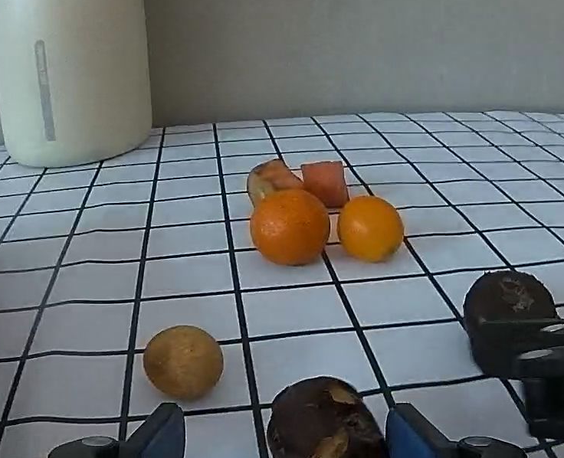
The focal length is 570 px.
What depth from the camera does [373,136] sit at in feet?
1.64

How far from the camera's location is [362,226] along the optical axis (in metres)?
0.28

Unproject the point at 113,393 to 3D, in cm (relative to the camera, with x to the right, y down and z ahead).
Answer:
(-6.4, 6.1, 20.5)

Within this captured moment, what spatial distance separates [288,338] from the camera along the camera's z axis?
0.777 feet

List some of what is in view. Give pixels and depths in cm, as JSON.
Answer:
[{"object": "desk", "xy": [555, 179], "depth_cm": 40.8}, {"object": "dark brown fruit", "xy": [330, 437], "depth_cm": 13.2}, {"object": "cream thermos jug", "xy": [72, 11], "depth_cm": 39.8}, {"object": "small tan round fruit", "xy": [183, 363], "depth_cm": 19.3}]

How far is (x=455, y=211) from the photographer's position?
0.35 metres

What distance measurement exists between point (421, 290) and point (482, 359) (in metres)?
0.06

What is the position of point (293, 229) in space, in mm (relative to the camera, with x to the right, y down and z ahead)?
(6, 0, 280)

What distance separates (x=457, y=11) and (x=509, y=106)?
127 mm

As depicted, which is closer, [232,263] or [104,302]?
[104,302]

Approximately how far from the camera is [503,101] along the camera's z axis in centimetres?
60.5

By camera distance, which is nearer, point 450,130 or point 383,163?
point 383,163

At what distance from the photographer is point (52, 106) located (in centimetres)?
41.8

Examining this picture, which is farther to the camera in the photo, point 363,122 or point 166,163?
point 363,122

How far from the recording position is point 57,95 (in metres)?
0.41

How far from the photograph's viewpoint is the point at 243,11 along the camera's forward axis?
53.0 cm

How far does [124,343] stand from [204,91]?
1.218ft

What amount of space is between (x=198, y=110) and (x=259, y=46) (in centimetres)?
8.8
